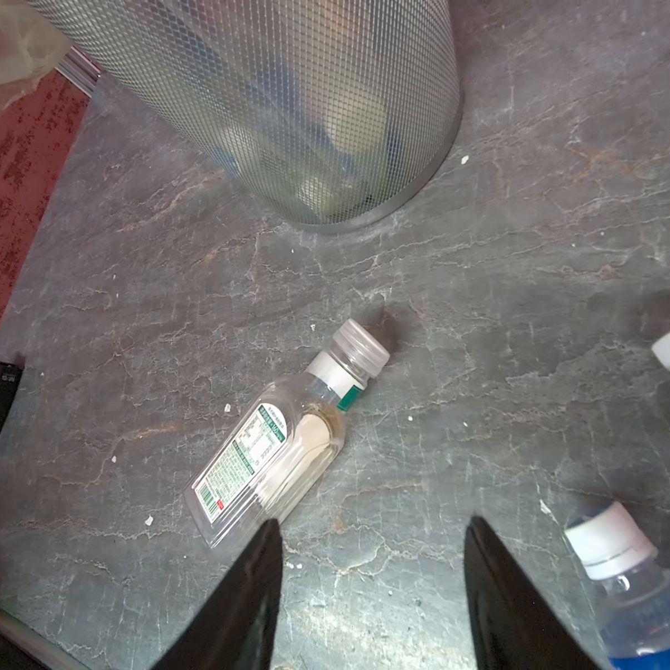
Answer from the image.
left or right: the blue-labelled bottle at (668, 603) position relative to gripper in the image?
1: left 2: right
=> 2
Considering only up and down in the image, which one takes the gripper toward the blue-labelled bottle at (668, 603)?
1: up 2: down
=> 2
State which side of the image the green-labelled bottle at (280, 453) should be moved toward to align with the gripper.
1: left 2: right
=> 2
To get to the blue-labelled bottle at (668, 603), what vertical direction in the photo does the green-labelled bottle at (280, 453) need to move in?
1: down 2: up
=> 1
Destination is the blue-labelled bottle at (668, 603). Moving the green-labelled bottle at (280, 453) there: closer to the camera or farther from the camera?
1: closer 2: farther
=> 1
